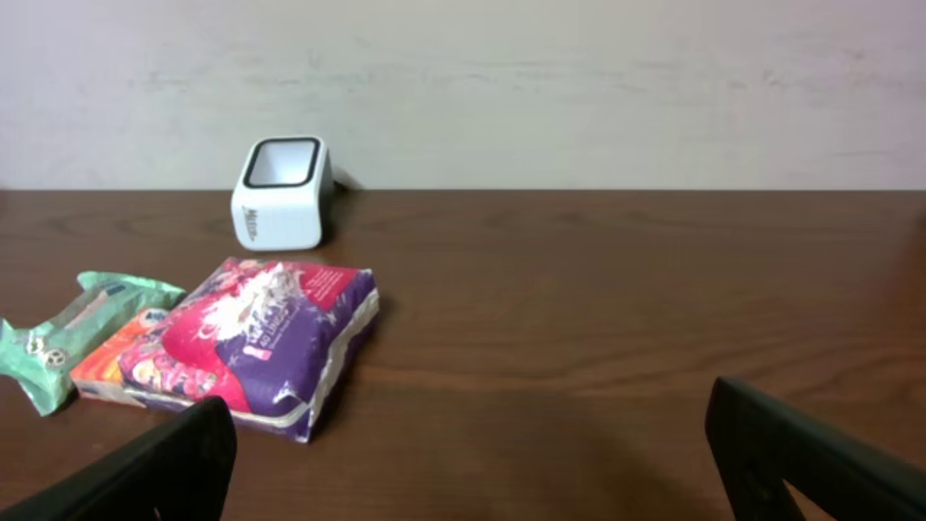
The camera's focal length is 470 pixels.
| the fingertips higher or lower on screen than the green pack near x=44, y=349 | Lower |
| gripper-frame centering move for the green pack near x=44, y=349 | Left by 27.8 cm / down by 11.3 cm |
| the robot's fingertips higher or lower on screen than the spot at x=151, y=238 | Lower |
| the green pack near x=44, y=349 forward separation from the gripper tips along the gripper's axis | 18.4 cm |
